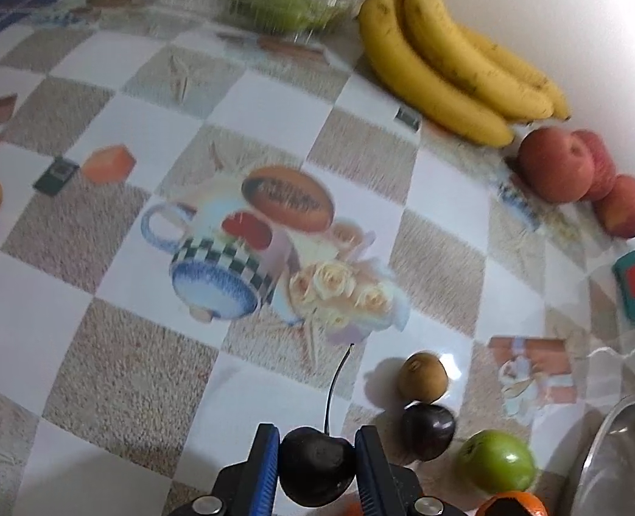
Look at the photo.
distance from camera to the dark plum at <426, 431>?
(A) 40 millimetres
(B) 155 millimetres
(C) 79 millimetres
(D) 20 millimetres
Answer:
B
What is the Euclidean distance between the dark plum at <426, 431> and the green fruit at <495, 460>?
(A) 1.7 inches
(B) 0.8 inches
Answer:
A
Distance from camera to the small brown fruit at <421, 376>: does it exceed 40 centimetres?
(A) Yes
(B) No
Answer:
B
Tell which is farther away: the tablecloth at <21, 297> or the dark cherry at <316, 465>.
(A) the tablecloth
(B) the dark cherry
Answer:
A
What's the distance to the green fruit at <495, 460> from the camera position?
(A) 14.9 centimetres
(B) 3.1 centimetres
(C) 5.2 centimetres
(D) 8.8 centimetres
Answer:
A
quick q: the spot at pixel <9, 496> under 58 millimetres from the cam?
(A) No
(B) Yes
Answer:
A
